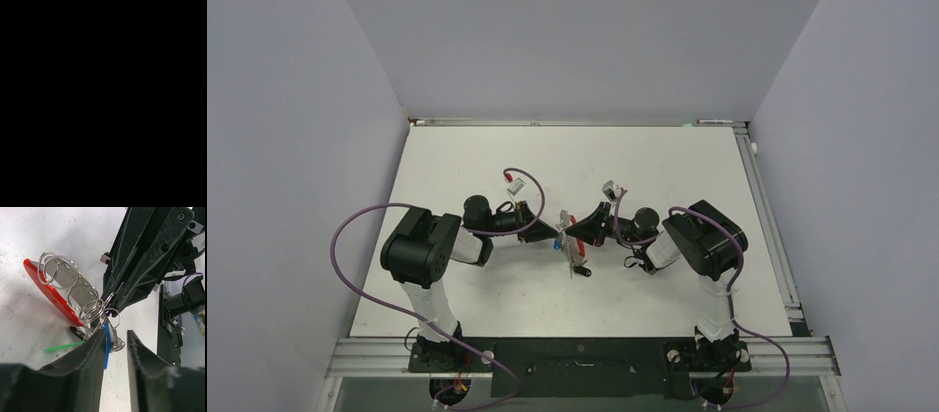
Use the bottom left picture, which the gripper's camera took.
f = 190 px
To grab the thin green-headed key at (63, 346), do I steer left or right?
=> left
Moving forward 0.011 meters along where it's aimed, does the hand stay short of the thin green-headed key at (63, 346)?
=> yep
